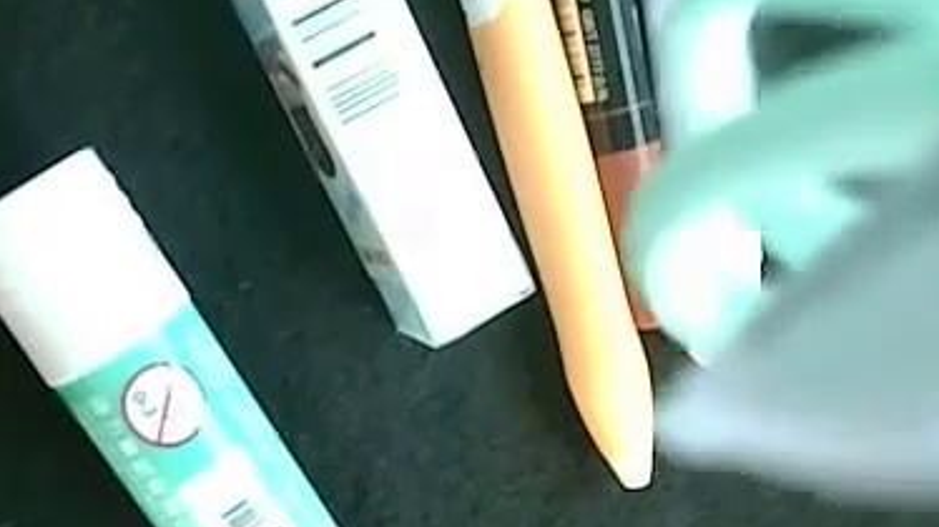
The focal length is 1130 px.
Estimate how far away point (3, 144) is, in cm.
14.7
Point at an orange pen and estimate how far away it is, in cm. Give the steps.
Position in the image: (505, 6)
Edge pixels: (504, 165), (589, 141)
Apparent size = √((589 - 504)² + (165 - 141)²) = 88 px
Physical size ≈ 1.2 cm
Distance = focal length · physical size / apparent size = 1130 · 1.2 / 88 = 15.4 cm
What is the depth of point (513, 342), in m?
0.17
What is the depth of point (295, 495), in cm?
15.5
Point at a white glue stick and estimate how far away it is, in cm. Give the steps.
Position in the image: (64, 262)
Edge pixels: (136, 501), (265, 414)
Apparent size = √((265 - 136)² + (501 - 414)²) = 156 px
Physical size ≈ 2.1 cm
Distance = focal length · physical size / apparent size = 1130 · 2.1 / 156 = 15.2 cm
